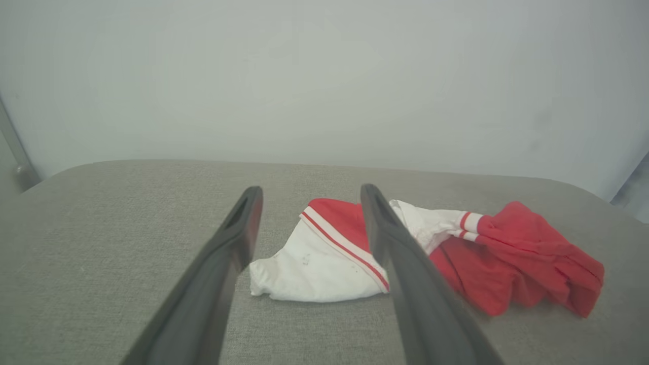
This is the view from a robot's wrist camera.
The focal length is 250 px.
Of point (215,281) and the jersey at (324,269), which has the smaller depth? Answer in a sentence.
Point (215,281) is closer to the camera.

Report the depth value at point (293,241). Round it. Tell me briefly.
About 28 centimetres from the camera.

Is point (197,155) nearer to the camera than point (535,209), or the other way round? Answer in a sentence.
Point (535,209) is closer.

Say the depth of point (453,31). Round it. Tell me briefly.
Depth: 56 centimetres.

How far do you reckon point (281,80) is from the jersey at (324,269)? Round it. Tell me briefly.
roughly 46 centimetres

